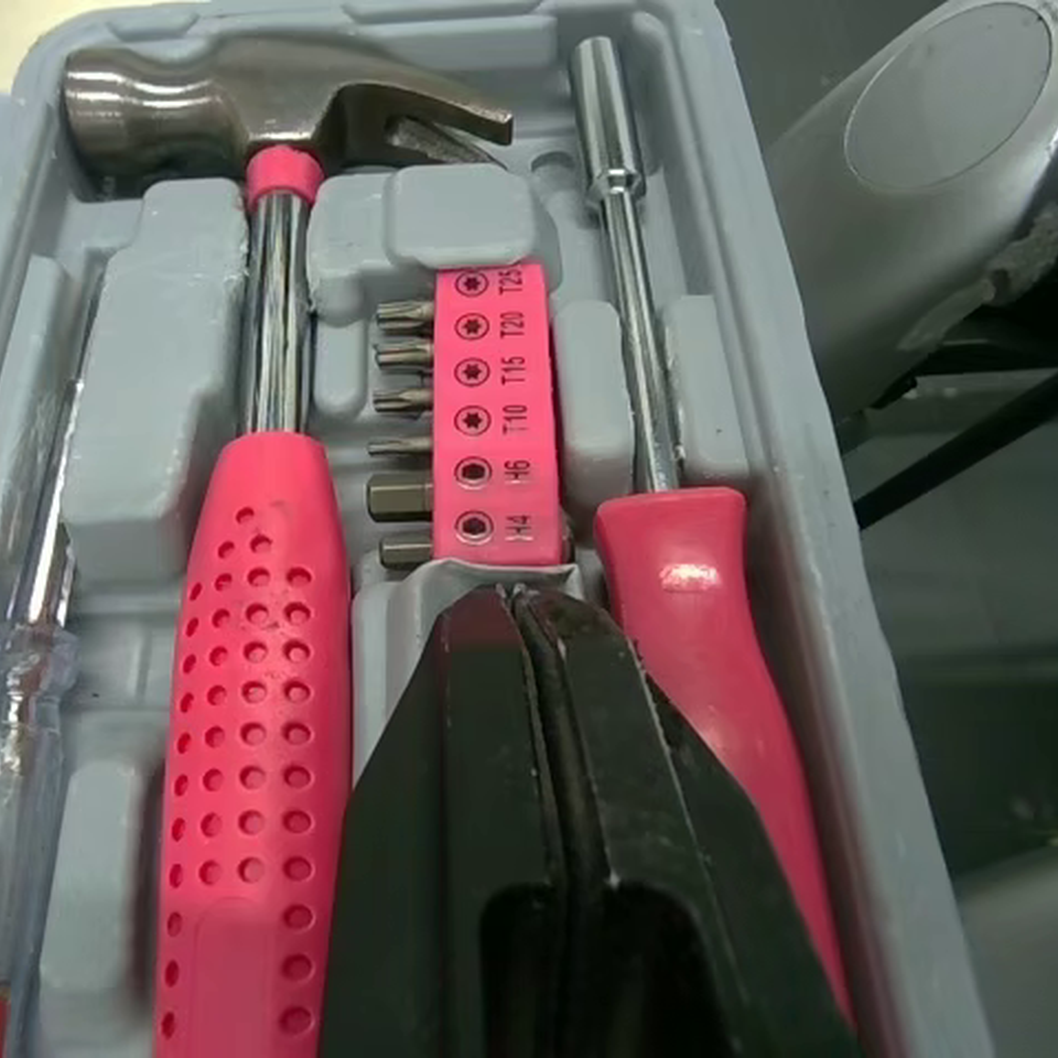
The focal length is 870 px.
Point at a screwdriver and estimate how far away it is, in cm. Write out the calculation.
Pixel: (671, 541)
Edge pixels: (601, 552), (743, 521)
Apparent span = sqrt((743 - 601)^2 + (552 - 521)^2) = 145 px
True span ≈ 1.6 cm
Distance = focal length * true span / apparent span = 870 * 1.6 / 145 = 9.6 cm
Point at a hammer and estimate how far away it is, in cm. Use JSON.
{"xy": [285, 111], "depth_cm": 12.9}
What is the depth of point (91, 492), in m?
0.104
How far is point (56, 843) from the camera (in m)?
0.093
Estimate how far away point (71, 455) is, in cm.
10.5
